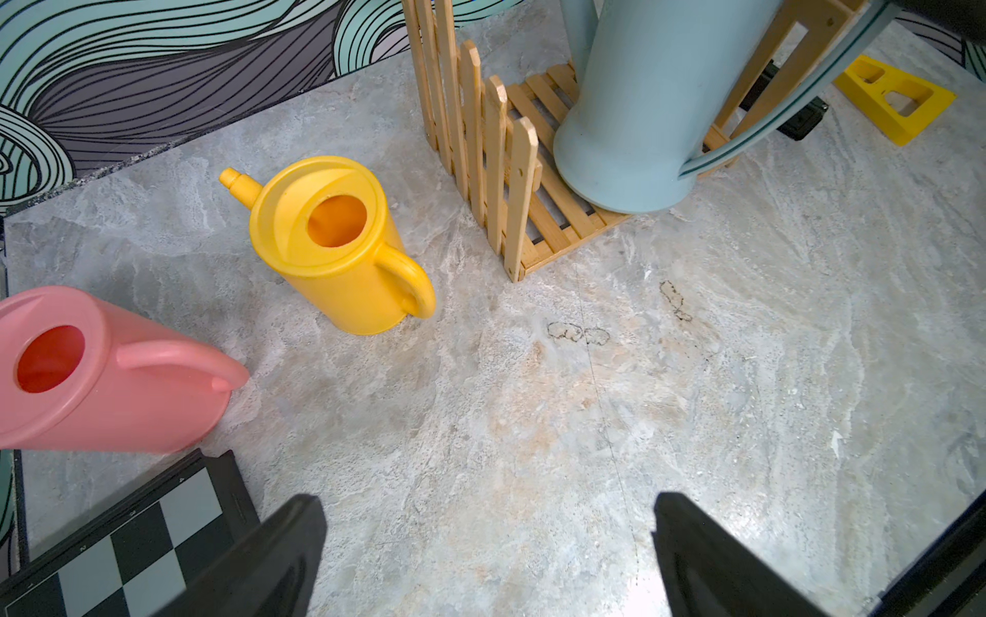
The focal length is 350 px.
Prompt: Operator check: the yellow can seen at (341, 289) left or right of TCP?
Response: Left.

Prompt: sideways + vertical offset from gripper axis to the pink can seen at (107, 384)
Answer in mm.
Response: 234 mm to the left, then 44 mm down.

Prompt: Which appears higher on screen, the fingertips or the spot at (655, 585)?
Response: The fingertips.

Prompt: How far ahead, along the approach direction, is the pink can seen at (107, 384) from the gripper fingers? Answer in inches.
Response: Around 4.3 in.

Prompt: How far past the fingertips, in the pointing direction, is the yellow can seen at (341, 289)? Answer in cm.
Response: Around 16.4 cm.

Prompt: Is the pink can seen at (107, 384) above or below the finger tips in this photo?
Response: Above.

